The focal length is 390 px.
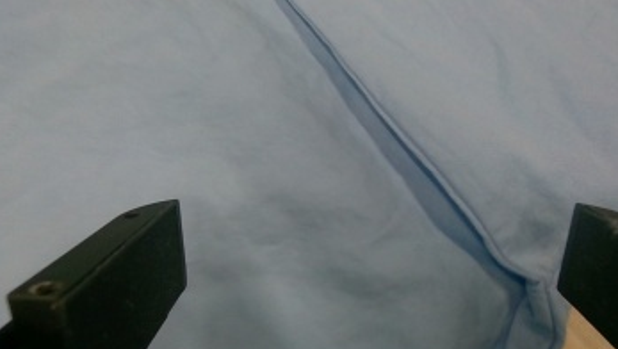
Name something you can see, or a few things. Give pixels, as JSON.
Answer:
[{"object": "shirt", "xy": [401, 148]}]

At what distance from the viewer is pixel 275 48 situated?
0.128 metres

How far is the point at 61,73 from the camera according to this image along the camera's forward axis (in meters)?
0.125

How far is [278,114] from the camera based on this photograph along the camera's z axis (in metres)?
0.120

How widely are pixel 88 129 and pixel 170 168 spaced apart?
28mm

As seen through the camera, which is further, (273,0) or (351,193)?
(273,0)

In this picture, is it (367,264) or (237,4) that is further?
(237,4)

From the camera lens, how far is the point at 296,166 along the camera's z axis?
0.350 ft

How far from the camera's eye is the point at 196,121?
119 millimetres

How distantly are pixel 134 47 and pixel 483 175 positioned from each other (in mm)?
112

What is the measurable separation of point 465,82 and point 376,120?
35mm

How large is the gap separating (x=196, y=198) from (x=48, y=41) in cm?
7.3

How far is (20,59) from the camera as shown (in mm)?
126

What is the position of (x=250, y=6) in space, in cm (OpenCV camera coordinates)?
(-2.0, -5.7, 13.3)

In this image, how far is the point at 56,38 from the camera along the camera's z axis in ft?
0.420

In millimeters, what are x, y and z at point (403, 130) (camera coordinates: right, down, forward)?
(25, -11, 100)

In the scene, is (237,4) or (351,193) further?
(237,4)

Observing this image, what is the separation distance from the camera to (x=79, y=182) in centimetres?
11.4
